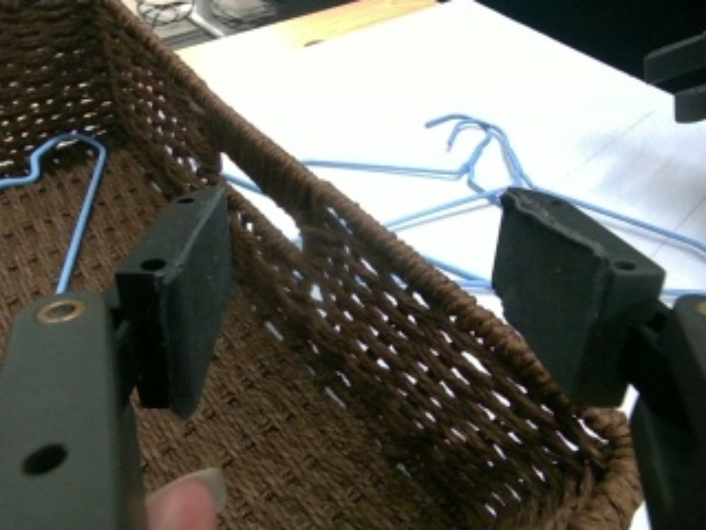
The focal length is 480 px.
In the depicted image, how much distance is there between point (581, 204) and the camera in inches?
15.79

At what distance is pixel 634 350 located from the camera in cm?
8.0

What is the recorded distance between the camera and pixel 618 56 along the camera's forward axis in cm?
68.1

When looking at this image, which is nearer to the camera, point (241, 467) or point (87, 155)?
point (241, 467)

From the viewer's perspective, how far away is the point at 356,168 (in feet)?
1.287

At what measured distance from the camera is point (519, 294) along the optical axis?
0.342 ft

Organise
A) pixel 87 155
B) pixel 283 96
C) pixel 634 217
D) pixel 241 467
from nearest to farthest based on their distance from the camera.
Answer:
1. pixel 241 467
2. pixel 87 155
3. pixel 634 217
4. pixel 283 96

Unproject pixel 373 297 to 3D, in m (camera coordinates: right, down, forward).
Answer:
(0.009, 0.013, 0.203)

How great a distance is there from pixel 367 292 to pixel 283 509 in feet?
0.354

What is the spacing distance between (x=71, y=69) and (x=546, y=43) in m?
0.533

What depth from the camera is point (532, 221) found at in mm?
97

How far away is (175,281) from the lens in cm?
7.7

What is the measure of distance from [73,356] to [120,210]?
28.9cm

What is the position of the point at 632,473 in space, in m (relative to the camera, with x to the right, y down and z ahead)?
(0.075, 0.056, 0.131)

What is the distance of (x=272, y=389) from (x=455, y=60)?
1.447 ft

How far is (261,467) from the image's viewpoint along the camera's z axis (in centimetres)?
22.9

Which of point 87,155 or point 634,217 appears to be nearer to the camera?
point 87,155
